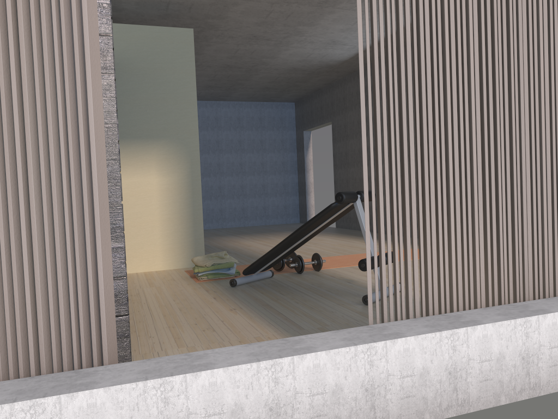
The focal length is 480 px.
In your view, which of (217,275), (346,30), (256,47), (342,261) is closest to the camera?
(217,275)

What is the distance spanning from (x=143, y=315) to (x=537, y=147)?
2480 mm

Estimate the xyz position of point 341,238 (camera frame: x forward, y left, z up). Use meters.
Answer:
(7.43, -0.96, -0.44)

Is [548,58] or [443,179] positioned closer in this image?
[443,179]

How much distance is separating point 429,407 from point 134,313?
7.05 feet

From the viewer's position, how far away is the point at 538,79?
211 centimetres

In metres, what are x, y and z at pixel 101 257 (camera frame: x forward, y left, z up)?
(1.51, 0.55, -0.15)

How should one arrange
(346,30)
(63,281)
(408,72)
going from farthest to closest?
(346,30)
(408,72)
(63,281)

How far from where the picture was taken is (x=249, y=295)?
11.9ft

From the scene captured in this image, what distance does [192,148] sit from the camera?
511 centimetres

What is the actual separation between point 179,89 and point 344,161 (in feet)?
14.8

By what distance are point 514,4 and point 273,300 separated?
2.30 metres

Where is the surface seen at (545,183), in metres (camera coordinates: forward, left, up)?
(2.10, -1.16, 0.11)

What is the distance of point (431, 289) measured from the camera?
1917 millimetres

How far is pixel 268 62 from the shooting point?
752 centimetres

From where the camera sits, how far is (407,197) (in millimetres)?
1872

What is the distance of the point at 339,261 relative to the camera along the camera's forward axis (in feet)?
16.7

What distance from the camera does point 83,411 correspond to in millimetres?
1308

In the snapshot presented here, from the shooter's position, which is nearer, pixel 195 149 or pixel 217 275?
pixel 217 275

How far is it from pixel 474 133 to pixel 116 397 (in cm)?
163

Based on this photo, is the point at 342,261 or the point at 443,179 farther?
the point at 342,261

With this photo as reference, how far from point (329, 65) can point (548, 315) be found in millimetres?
6600

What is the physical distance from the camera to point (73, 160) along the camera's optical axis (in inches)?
58.2
